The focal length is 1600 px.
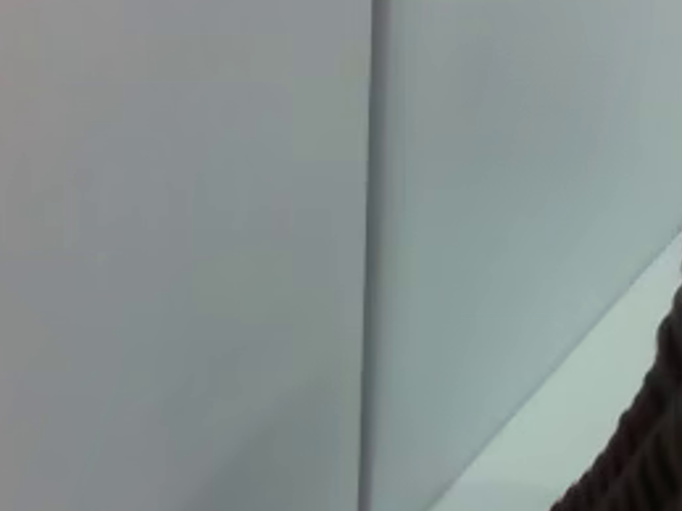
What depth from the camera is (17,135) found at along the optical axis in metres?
0.235

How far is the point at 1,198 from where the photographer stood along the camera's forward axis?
23.7 cm

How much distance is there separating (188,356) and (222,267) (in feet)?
0.059

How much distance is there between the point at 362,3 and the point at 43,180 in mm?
82

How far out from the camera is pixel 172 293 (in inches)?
11.21

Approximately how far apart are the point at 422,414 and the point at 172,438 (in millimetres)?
113

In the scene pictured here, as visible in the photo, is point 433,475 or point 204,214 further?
point 433,475

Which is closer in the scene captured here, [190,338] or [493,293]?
[190,338]

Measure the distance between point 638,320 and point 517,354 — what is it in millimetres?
69

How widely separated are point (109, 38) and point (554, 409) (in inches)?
10.05

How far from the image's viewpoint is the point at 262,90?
0.928 ft

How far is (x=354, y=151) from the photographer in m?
0.319

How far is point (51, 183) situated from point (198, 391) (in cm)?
7.3

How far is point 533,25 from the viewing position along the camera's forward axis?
0.366 metres

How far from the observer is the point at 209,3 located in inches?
10.25

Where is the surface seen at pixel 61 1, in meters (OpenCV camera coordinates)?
(-0.039, -0.035, 0.230)

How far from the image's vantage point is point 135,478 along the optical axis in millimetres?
299

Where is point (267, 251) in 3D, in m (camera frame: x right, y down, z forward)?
(-0.014, -0.001, 0.306)

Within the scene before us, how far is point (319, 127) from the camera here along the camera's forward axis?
1.000 ft

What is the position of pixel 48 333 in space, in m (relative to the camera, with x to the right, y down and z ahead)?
(-0.047, 0.013, 0.260)

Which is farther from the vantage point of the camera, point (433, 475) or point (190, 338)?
point (433, 475)
